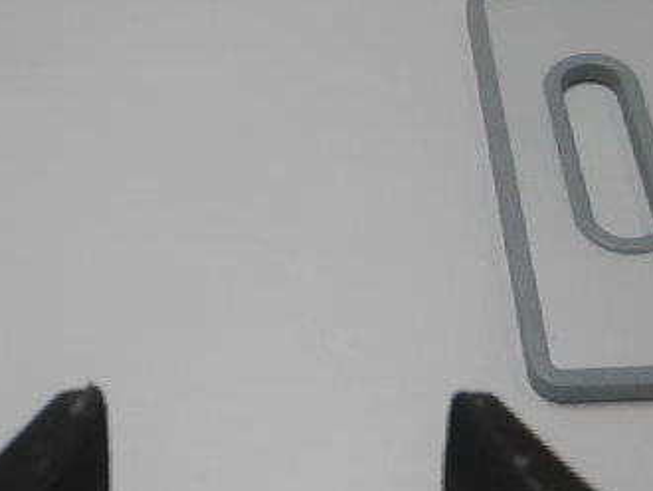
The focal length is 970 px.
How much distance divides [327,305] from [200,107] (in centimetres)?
13.4

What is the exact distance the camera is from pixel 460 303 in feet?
1.281

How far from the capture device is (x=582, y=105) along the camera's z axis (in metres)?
0.447

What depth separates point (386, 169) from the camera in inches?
17.13

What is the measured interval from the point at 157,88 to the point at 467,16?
159 millimetres

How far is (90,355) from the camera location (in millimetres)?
392

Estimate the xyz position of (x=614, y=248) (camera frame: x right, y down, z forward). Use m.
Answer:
(0.113, 0.001, 0.394)

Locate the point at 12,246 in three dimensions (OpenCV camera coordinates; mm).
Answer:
(-142, 1, 431)

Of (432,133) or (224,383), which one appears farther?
(432,133)

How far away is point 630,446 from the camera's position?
0.350 meters

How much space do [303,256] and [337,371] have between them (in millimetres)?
57

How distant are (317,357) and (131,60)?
20.6cm

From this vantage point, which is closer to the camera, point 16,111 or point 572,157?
point 572,157

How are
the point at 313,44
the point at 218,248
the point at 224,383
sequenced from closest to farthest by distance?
the point at 224,383, the point at 218,248, the point at 313,44

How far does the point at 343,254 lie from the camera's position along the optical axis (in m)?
0.410

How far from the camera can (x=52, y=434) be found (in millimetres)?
101

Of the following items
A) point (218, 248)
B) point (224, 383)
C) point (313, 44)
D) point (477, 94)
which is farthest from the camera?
point (313, 44)

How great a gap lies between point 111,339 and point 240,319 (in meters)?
0.054

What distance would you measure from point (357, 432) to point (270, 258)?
0.088 m

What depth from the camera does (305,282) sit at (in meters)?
0.403

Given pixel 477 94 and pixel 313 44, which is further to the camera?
pixel 313 44

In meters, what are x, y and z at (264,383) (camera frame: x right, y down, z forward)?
(-0.024, 0.053, 0.377)

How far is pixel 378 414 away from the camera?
36.5 centimetres
